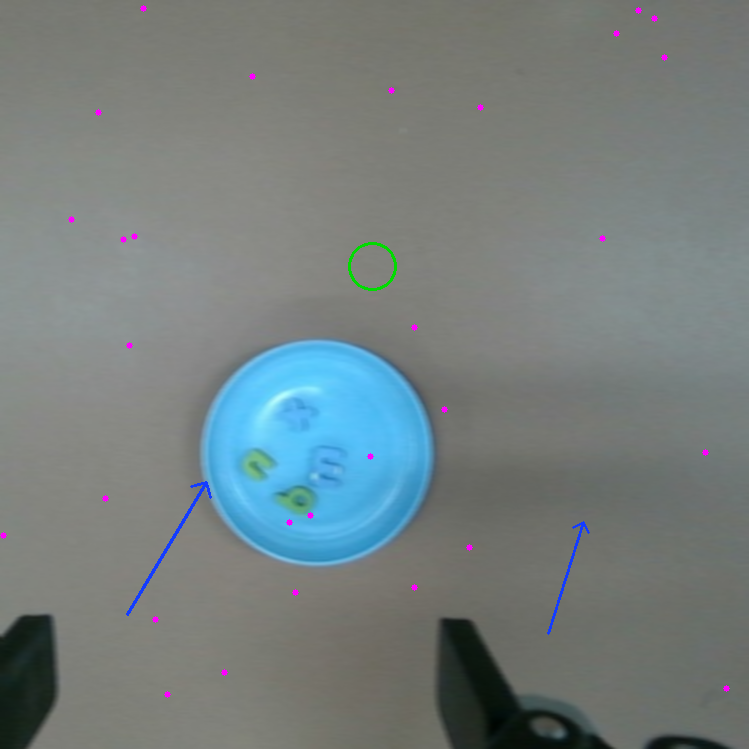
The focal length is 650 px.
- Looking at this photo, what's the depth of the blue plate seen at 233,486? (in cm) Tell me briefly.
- 59 centimetres or so.
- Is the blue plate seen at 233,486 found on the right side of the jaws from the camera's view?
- No.
